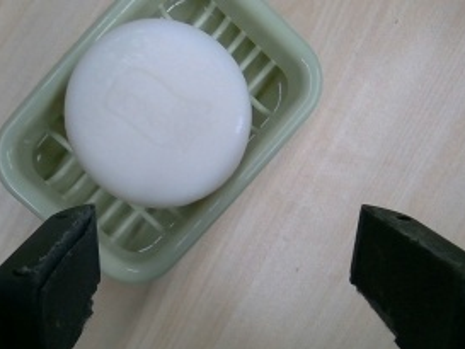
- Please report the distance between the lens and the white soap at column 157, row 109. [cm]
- Approximately 12.3 cm.
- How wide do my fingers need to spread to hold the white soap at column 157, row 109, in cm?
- Maybe 6.4 cm.
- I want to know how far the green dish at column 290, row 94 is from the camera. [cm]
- Depth: 15.5 cm.
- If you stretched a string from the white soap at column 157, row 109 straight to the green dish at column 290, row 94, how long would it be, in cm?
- About 6.4 cm, straight-line.
